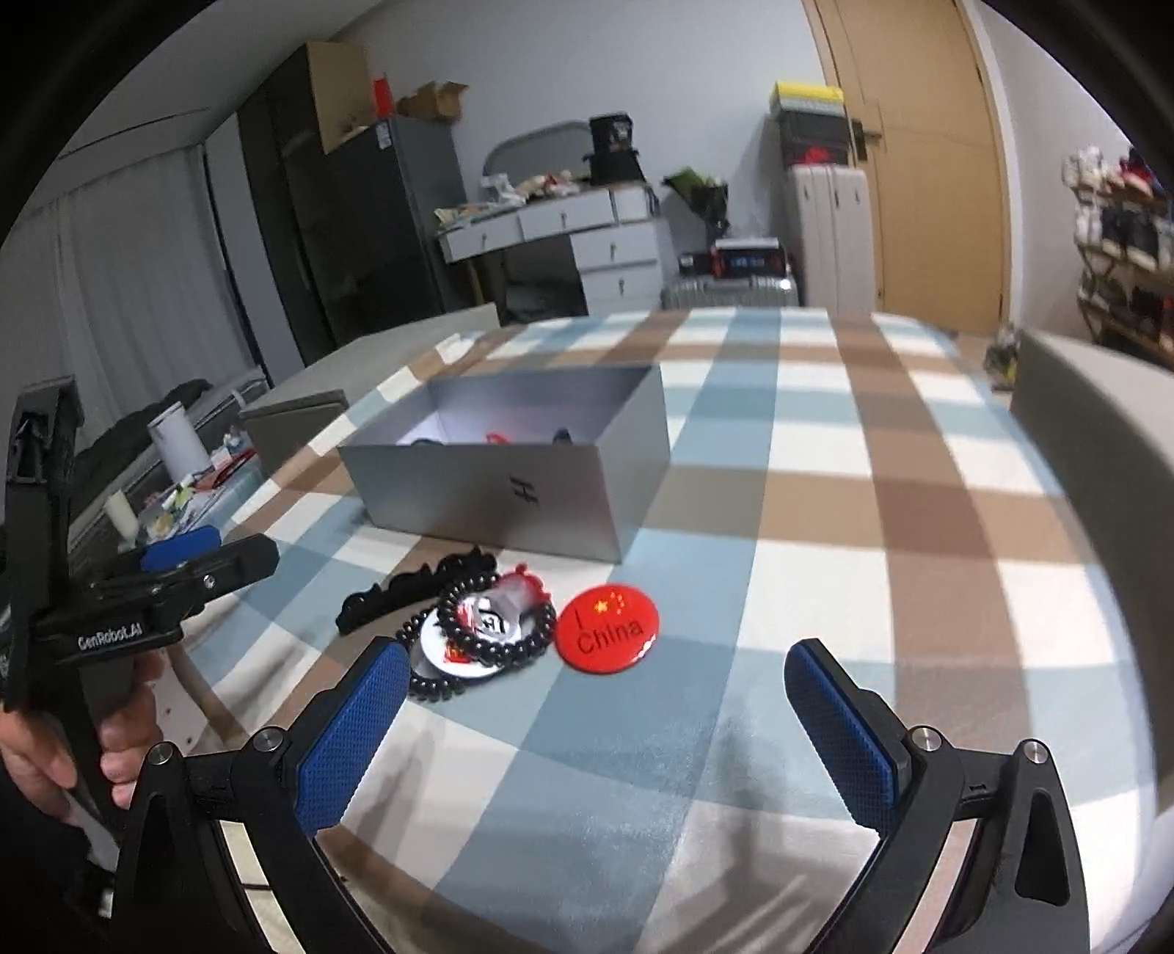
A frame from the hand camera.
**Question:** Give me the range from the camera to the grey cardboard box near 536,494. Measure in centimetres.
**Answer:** 20.5 cm

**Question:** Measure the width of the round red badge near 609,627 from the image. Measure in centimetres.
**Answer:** 4.1 cm

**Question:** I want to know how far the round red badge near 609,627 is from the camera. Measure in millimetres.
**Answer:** 175 mm

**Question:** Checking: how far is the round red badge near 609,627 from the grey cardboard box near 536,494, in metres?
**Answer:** 0.069 m

